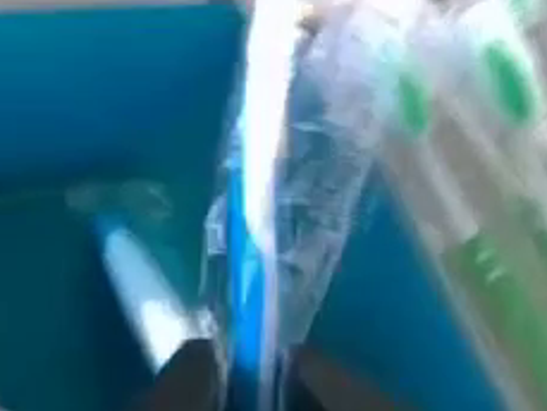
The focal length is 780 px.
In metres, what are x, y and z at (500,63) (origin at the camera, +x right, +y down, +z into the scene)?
(0.053, -0.033, 0.194)

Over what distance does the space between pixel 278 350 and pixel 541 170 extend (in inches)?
5.18

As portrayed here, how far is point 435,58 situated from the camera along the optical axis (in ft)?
0.616

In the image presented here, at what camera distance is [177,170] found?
22.1 cm

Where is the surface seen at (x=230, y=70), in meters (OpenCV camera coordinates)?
(-0.012, -0.034, 0.199)

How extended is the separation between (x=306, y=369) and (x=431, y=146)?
11.1cm

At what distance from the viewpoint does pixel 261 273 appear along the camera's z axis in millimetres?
93

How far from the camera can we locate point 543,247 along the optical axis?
0.691ft

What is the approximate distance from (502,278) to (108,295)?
0.337 feet

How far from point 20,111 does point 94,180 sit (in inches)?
1.63

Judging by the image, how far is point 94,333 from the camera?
0.195 meters

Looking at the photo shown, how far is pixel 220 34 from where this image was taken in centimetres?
18.9

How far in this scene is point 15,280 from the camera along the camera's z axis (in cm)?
19.3

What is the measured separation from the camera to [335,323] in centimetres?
19.3

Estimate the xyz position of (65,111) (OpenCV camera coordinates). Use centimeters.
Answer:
(-5.2, -2.3, 18.8)

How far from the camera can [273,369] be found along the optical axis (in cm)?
9.5

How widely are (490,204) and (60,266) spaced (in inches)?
4.42
